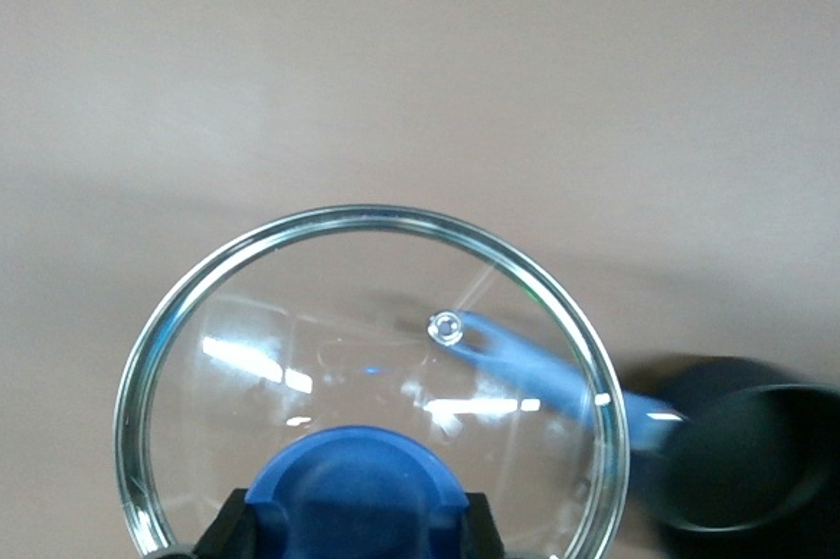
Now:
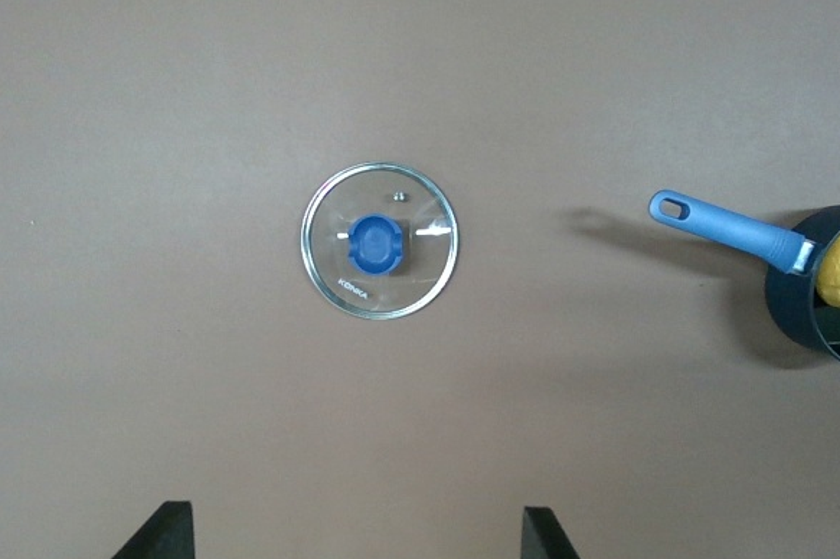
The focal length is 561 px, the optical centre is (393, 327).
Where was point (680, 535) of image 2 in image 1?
out of view
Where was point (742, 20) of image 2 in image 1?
[652, 86]
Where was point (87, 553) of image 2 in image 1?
out of view
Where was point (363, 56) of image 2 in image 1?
[141, 40]
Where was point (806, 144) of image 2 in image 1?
[710, 270]
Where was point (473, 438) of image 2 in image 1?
hidden
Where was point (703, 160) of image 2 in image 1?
[571, 264]
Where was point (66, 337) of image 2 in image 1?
out of view
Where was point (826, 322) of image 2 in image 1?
[693, 503]
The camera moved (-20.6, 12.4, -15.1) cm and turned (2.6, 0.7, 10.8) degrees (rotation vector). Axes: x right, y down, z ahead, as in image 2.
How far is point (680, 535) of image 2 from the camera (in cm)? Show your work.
Same point in image 1: out of view, so can't triangulate
Depth by eye ≈ 66.9 cm
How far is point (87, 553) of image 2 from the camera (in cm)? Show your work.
Same point in image 1: out of view, so can't triangulate
Depth by eye ≈ 71.8 cm
